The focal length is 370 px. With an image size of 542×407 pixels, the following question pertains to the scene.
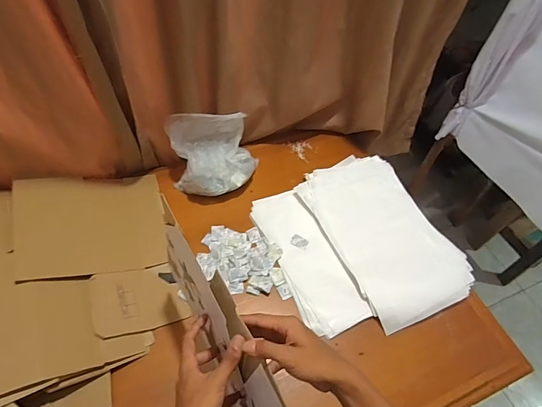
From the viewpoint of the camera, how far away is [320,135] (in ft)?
3.662

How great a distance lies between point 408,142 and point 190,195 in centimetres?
72.5

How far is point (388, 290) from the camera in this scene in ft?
2.616

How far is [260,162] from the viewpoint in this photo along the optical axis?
101.8cm

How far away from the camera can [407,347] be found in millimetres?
758

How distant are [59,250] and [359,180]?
0.709 m

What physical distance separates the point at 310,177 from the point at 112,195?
0.499 m

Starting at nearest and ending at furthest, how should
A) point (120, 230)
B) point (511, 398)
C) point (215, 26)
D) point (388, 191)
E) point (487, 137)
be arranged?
point (215, 26)
point (120, 230)
point (388, 191)
point (487, 137)
point (511, 398)

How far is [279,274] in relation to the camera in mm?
828

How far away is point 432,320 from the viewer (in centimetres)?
78.8

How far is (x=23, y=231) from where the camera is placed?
0.750 m

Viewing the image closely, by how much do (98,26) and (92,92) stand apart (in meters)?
0.168

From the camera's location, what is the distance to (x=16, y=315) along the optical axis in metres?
0.661

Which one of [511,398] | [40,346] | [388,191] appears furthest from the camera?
[511,398]

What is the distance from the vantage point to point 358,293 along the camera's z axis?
0.803 metres

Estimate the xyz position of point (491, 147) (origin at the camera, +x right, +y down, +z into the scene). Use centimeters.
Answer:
(63.1, -16.2, 105.8)

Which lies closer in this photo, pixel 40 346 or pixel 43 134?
pixel 40 346

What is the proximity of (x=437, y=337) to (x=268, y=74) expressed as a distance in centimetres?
69.5

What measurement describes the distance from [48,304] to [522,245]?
177.5 centimetres

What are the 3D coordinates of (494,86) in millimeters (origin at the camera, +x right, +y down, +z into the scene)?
(632, -331, 1043)

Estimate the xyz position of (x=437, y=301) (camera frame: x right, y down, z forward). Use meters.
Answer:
(0.359, 0.212, 0.797)

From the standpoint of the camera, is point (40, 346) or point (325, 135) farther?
point (325, 135)

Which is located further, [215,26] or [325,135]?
[325,135]
